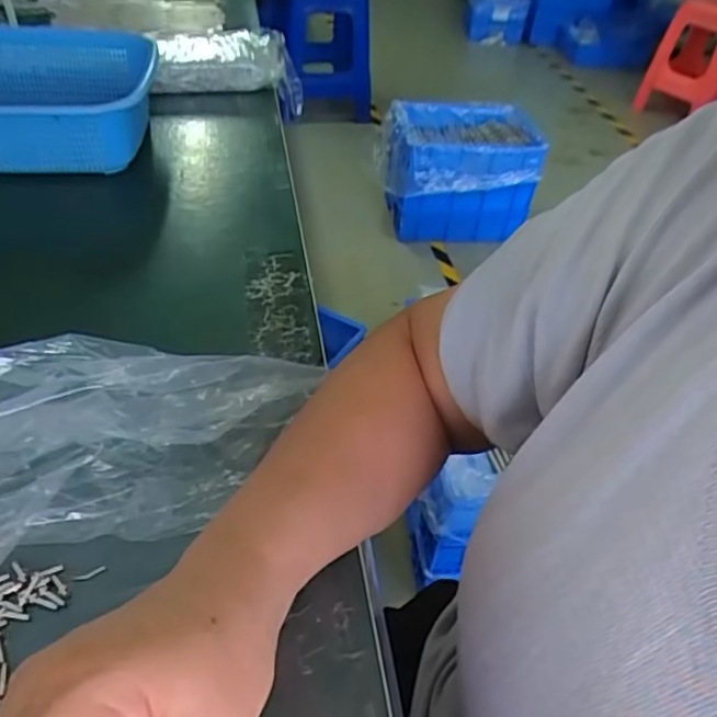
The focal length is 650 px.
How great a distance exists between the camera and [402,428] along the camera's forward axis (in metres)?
0.344

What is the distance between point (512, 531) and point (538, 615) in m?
0.040

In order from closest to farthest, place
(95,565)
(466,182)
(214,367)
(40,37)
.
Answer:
(95,565) → (214,367) → (40,37) → (466,182)

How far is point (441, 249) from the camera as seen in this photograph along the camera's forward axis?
2017 millimetres

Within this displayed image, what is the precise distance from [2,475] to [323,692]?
0.201 meters

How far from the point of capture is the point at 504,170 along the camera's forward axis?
1.741m

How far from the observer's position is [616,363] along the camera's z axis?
23.8cm

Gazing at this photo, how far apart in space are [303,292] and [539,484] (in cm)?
29.2

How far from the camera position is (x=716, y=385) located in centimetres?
19.8

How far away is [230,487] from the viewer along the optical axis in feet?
1.214

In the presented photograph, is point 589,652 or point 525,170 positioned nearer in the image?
point 589,652

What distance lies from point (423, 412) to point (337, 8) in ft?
6.566

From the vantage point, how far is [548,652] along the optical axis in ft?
0.745

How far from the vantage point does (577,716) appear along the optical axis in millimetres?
215

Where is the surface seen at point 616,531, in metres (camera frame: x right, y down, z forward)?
(0.085, 0.057, 0.214)

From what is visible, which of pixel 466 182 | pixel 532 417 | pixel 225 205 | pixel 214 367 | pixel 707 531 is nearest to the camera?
pixel 707 531

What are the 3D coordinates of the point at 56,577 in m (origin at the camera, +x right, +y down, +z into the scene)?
(-0.152, 0.110, 0.326)

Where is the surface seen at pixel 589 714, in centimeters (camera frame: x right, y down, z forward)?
(7.5, 11.6, 21.1)

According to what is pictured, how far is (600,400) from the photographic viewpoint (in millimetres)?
242

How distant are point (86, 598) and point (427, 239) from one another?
169.8 cm

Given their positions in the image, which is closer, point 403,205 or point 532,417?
point 532,417

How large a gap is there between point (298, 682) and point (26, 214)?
0.598 m

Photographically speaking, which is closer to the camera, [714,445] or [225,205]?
[714,445]
